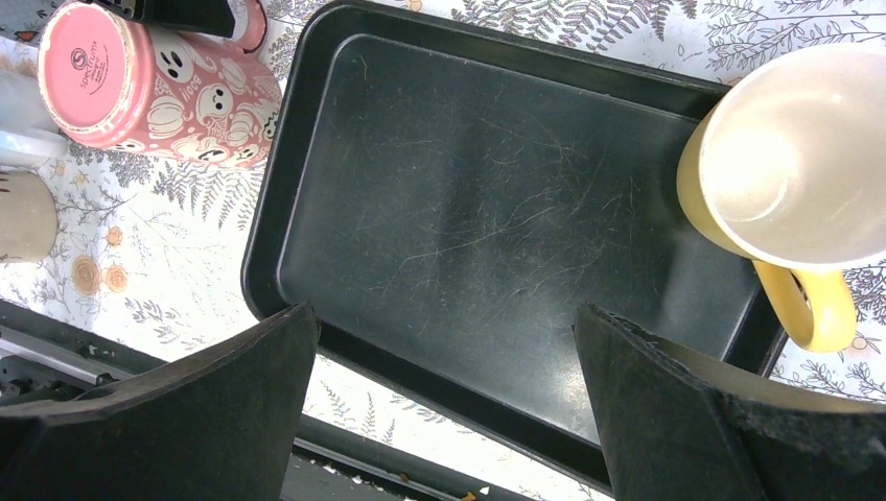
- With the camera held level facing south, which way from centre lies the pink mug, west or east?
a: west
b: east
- b
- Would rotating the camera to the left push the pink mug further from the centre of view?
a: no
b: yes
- a
